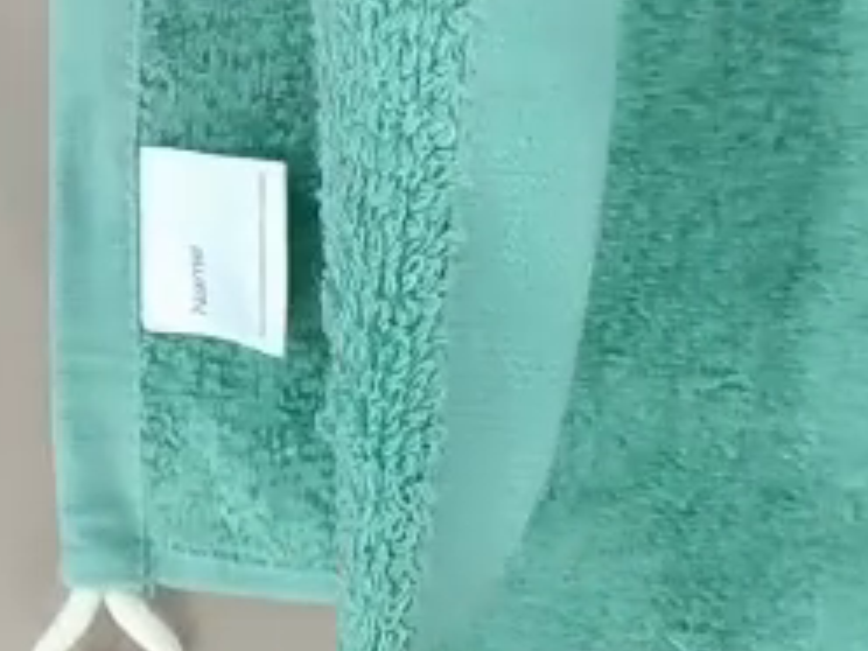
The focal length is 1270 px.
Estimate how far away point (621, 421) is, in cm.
21.0
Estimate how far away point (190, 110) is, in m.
0.20
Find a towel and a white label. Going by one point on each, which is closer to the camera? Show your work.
Towel: pixel (743, 78), depth ≈ 18.9 cm
White label: pixel (208, 253), depth ≈ 21.1 cm
Comparison: 18.9 < 21.1
Closer to the camera: towel
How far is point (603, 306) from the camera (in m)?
0.20
